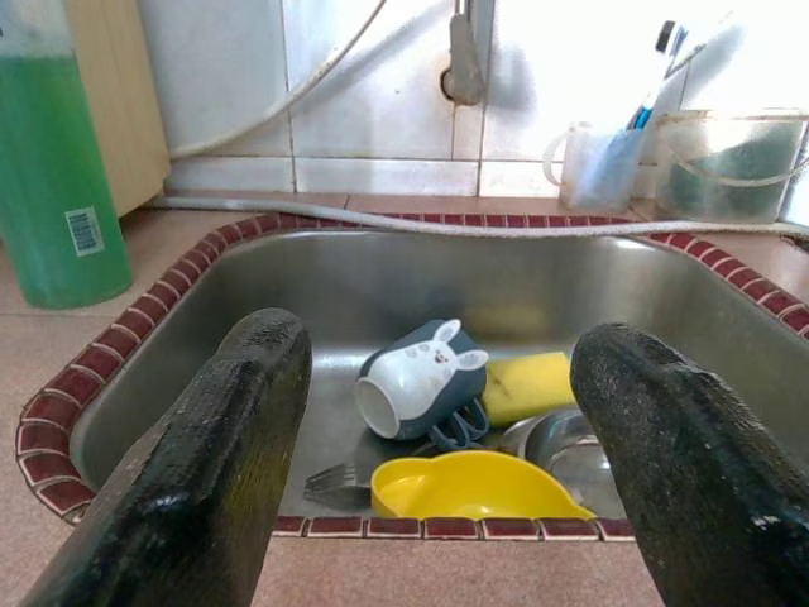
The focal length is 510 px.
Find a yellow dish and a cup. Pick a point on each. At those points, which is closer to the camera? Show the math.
Yellow dish: pixel (475, 486), depth: about 33.4 cm
Cup: pixel (420, 386), depth: about 40.4 cm
Depths: 33.4 < 40.4
Closer: yellow dish
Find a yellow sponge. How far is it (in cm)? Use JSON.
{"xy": [526, 386], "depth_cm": 45.8}
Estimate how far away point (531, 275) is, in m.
0.475
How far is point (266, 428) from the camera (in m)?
0.075
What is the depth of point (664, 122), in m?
0.435
